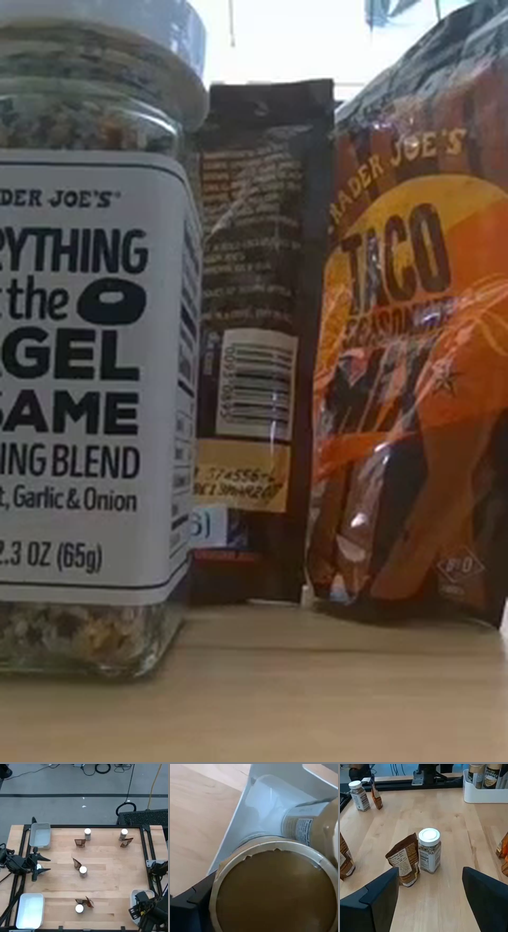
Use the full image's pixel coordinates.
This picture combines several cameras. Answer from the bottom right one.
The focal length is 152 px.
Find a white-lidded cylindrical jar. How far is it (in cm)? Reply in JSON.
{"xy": [429, 852], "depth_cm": 31.9}
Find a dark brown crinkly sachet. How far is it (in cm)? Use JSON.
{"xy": [404, 859], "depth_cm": 30.6}
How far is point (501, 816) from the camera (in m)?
0.50
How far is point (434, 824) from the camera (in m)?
0.51
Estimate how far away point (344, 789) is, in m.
2.85
